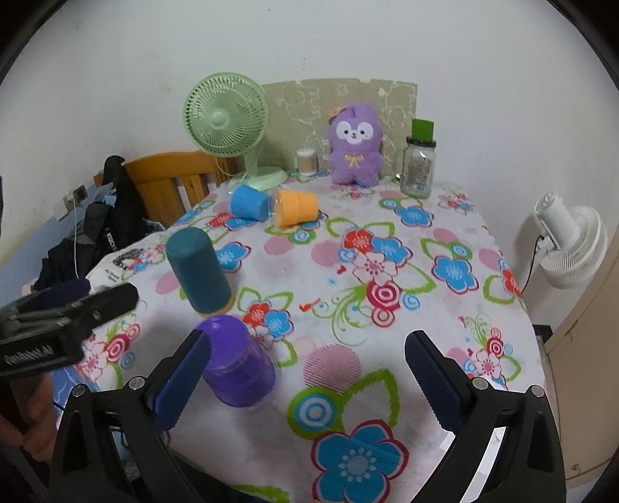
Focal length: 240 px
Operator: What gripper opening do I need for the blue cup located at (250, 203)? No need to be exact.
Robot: around 6 centimeters
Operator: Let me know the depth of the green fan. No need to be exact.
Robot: around 42 centimeters
